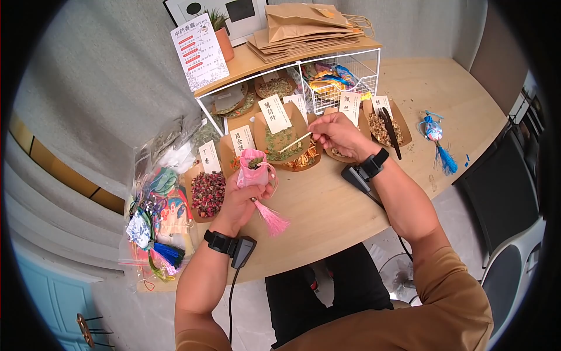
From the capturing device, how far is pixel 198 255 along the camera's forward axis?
29.6cm

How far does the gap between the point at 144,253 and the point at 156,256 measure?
58 mm

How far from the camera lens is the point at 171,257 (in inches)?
13.30

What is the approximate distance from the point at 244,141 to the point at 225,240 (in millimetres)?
263

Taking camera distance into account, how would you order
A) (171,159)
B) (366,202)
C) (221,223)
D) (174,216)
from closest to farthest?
(221,223) → (366,202) → (174,216) → (171,159)

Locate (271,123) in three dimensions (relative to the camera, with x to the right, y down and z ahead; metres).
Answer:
(-0.015, -0.130, 0.447)

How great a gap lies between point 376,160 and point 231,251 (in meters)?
0.327

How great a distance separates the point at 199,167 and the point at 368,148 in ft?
1.361

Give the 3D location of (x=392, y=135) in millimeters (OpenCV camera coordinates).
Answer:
(285, -98, 375)

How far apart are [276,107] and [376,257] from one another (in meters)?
0.997

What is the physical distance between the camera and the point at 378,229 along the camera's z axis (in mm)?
327

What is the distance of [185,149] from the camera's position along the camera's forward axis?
518 mm

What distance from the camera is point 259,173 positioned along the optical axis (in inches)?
12.13

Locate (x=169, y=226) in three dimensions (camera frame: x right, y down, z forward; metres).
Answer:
(-0.276, 0.132, 0.382)

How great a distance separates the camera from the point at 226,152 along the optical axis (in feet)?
1.477

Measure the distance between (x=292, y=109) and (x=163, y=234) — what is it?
0.464 m

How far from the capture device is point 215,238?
1.021 feet

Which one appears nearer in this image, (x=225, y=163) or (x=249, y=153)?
(x=249, y=153)

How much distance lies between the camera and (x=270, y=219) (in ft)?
1.227

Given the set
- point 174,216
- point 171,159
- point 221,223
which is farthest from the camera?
point 171,159

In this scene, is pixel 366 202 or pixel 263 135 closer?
pixel 366 202

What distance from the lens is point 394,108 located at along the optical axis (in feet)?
1.369

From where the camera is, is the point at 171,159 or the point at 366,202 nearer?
the point at 366,202
